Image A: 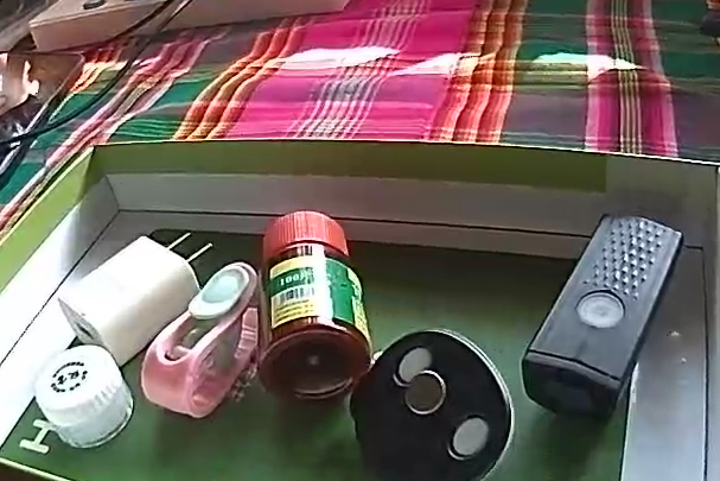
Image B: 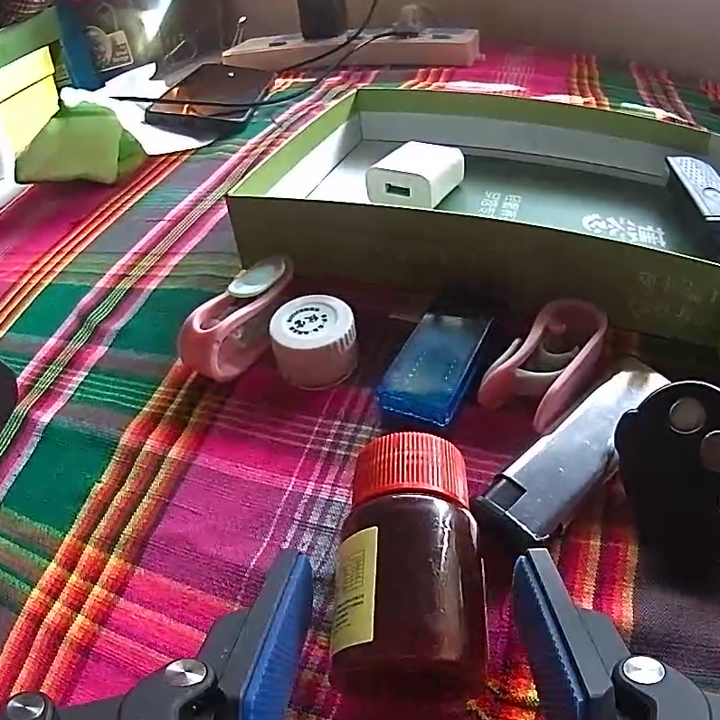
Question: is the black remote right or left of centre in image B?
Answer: right

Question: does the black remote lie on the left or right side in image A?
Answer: right

